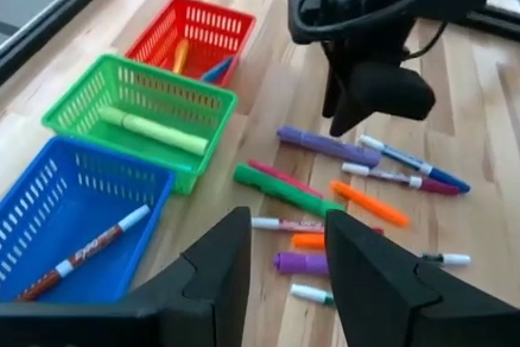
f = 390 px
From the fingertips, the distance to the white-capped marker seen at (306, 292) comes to 24.9 centimetres.
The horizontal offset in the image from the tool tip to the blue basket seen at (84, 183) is 17.6 centimetres to the left.
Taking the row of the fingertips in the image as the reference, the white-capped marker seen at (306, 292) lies below it.
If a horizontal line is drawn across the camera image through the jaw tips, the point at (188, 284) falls below it.
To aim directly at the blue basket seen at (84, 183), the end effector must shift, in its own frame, down.
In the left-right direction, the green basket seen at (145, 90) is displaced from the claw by 13.8 centimetres to the left.
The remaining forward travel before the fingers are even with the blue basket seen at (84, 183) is 23.6 centimetres.
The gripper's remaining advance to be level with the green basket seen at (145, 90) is 32.9 centimetres.
